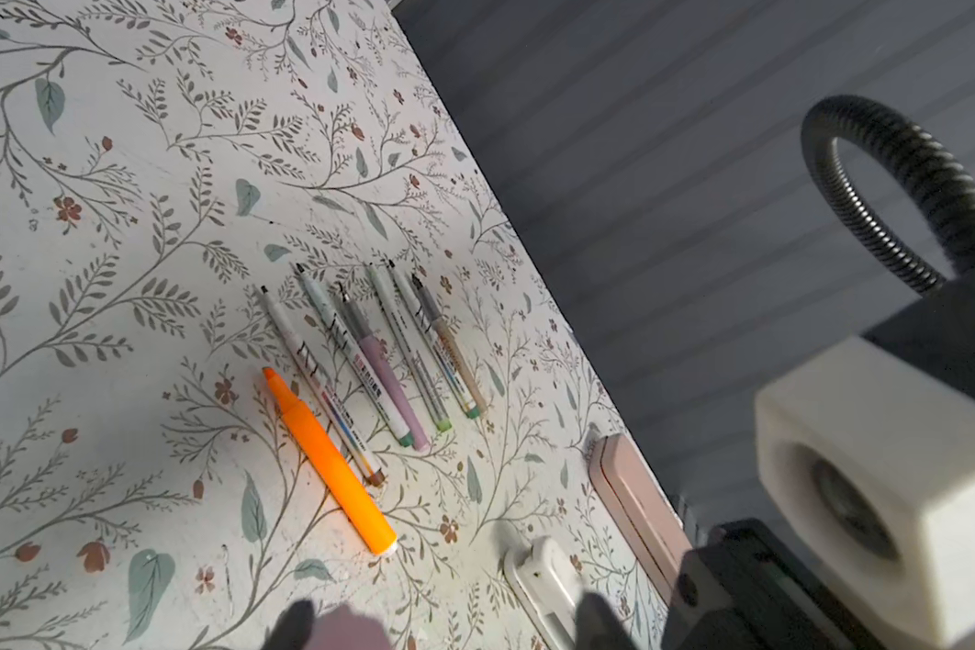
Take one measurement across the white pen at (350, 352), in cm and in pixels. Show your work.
Real size ≈ 13.6 cm
Endpoints: (296, 263), (407, 446)
Size in pixels = sqrt((407 - 296)^2 + (446 - 263)^2) = 214 px
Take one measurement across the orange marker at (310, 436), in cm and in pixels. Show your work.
Real size ≈ 11.9 cm
Endpoints: (264, 369), (388, 550)
Size in pixels = sqrt((388 - 264)^2 + (550 - 369)^2) = 219 px
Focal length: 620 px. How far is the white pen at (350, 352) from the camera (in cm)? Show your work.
Distance from the camera = focal length * real size / size in pixels = 620 * 13.6 / 214 = 39.4 cm
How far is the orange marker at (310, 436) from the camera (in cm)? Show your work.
Distance from the camera = focal length * real size / size in pixels = 620 * 11.9 / 219 = 33.7 cm
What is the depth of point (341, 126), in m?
0.541
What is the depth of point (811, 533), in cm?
10.2
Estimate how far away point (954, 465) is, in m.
0.079
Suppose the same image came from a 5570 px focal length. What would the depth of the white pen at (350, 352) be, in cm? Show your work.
Distance from the camera = focal length * real size / size in pixels = 5570 * 13.6 / 214 = 354.0 cm
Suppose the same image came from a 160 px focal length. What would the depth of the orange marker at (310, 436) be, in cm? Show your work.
Distance from the camera = focal length * real size / size in pixels = 160 * 11.9 / 219 = 8.7 cm
